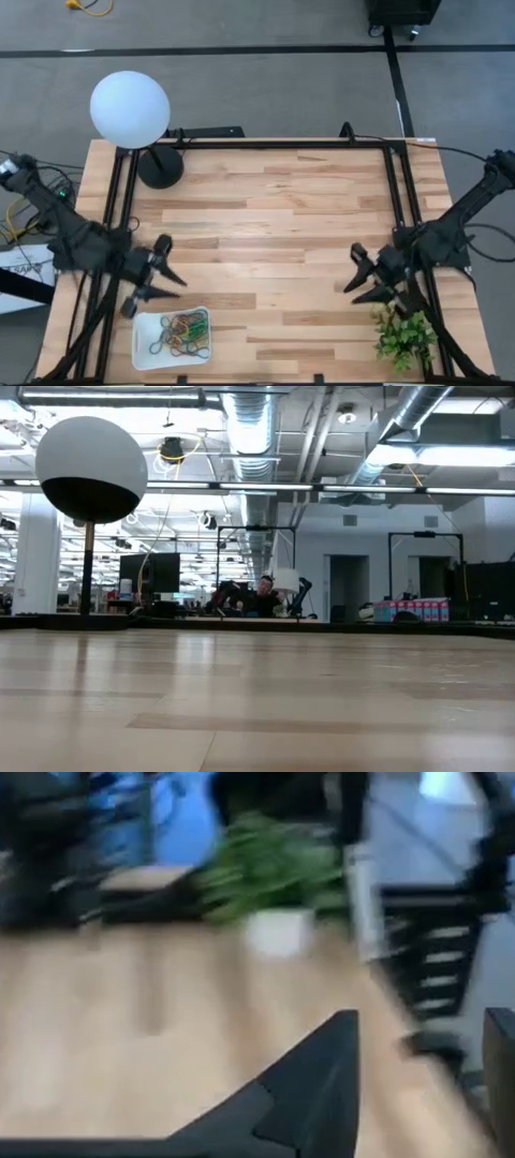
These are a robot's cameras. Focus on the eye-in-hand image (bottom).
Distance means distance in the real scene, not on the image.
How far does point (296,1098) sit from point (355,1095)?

approximately 2.4 centimeters

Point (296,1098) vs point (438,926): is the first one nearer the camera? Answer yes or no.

yes

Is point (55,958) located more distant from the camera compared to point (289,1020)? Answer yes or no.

yes

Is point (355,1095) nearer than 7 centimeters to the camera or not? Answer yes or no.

no

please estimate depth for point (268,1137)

approximately 6.2 centimeters

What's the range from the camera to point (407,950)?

approximately 87.6 centimeters

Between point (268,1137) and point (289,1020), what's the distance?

approximately 53.7 centimeters

